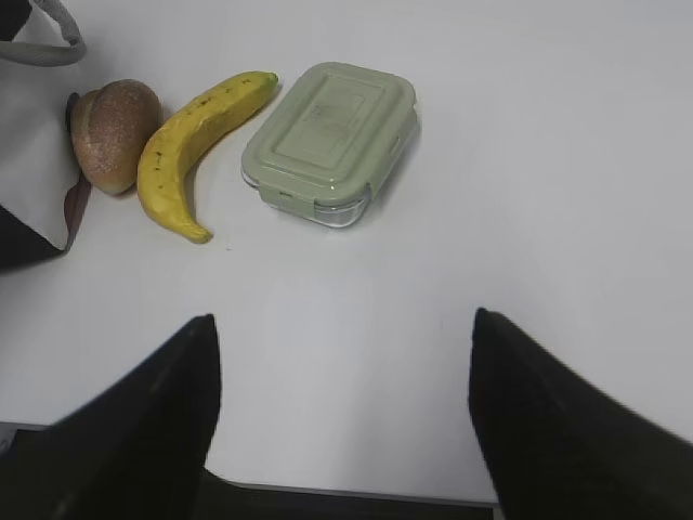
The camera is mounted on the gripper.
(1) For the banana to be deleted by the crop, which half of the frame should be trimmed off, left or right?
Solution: left
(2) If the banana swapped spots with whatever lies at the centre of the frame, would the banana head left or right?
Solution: right
